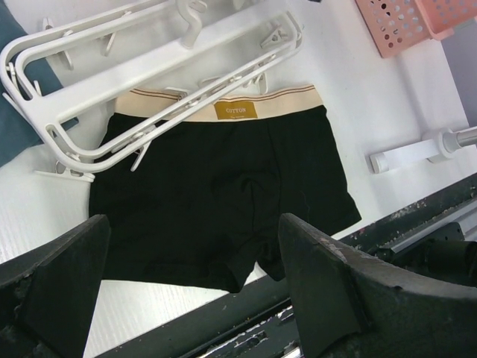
Query: After a horizontal mirror of the image, is the underwear @ (241, 165) found to the right or left of the waistband @ (140, 102)?
Result: left
Query: In a copy of this image mirrored left-to-right, is the waistband @ (140, 102) to the right or left of the underwear @ (241, 165)?
Result: right
